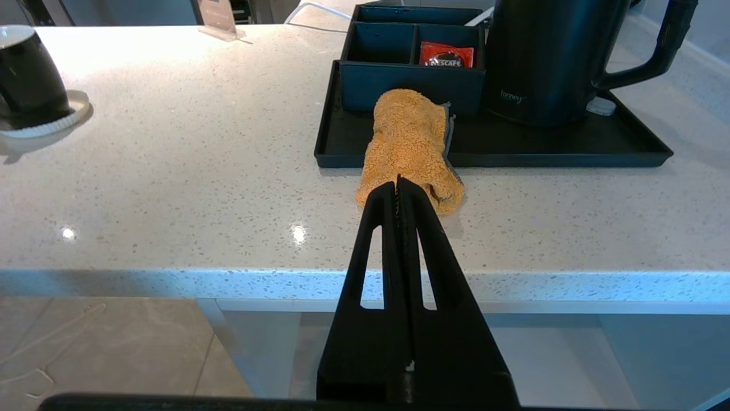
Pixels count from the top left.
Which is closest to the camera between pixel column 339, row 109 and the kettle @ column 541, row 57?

the kettle @ column 541, row 57

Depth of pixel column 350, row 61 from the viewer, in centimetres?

40.1 centimetres

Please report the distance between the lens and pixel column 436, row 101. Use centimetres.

41.3 centimetres

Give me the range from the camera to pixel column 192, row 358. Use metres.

1.091 metres

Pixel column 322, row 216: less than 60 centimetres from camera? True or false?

true

